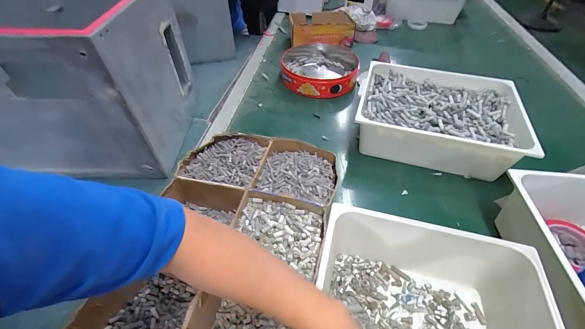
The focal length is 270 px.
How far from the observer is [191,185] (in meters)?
0.447

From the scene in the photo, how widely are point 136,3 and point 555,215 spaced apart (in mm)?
875

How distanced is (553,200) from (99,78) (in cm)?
80.4

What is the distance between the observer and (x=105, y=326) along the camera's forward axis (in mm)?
359

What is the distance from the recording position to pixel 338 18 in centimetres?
93.7

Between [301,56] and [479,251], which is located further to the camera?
[301,56]

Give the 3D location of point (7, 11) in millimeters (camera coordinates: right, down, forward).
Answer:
(-655, -352, 629)

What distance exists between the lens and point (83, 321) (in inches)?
12.74

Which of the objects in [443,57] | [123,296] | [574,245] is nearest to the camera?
[123,296]

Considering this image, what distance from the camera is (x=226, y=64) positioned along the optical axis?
0.924 meters

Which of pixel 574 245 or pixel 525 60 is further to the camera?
pixel 525 60

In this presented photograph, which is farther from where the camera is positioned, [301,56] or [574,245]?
[301,56]

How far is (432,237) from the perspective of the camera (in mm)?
408

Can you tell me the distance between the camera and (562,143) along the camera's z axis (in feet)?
2.548

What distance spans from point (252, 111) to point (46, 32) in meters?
0.468

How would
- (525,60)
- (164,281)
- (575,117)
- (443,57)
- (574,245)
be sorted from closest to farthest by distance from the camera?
1. (164,281)
2. (574,245)
3. (575,117)
4. (525,60)
5. (443,57)

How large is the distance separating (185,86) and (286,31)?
596mm

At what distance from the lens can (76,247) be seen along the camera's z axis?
0.619 ft

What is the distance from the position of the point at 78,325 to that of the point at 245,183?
0.907 feet

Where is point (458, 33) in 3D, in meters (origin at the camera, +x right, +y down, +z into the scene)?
(0.640, -0.506, 1.055)

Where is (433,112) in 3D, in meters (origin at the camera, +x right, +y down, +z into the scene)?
(0.328, -0.121, 0.636)

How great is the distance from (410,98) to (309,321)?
59.6cm

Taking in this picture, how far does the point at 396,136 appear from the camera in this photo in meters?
0.580
